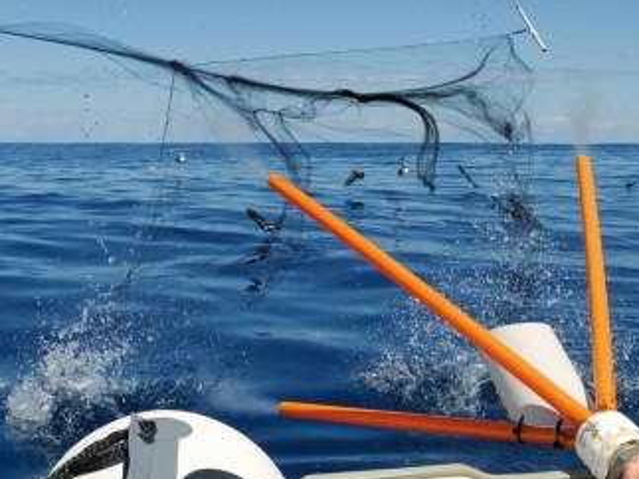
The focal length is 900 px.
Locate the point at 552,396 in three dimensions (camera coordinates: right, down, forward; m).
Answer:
(1.02, 0.69, 3.94)

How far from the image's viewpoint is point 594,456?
10.9ft

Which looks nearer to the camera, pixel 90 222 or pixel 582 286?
pixel 582 286

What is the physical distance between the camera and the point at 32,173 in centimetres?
3526

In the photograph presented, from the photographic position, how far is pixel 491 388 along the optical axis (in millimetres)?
8032

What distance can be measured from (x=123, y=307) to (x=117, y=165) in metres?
32.9

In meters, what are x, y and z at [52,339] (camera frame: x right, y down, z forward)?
(-2.86, 1.07, 9.66)

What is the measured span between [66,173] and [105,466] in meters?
32.8

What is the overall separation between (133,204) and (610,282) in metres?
12.7

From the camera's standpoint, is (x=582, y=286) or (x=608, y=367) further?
(x=582, y=286)

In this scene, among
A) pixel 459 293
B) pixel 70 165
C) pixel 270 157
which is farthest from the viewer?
pixel 70 165

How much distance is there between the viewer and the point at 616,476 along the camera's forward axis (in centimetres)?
312

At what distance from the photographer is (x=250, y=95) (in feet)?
19.6

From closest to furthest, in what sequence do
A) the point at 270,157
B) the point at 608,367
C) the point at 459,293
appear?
the point at 608,367
the point at 270,157
the point at 459,293

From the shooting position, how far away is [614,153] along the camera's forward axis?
237ft

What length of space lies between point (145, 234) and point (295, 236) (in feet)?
9.27

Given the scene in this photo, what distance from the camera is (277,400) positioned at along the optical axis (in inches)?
307

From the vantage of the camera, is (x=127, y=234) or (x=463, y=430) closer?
(x=463, y=430)

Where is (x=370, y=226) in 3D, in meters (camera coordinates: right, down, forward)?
(1.06, -0.27, 18.46)

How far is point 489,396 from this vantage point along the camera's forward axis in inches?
307

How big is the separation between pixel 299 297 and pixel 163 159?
5.21 meters

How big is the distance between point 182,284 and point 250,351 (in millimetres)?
3598

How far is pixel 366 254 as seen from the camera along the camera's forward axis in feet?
14.0
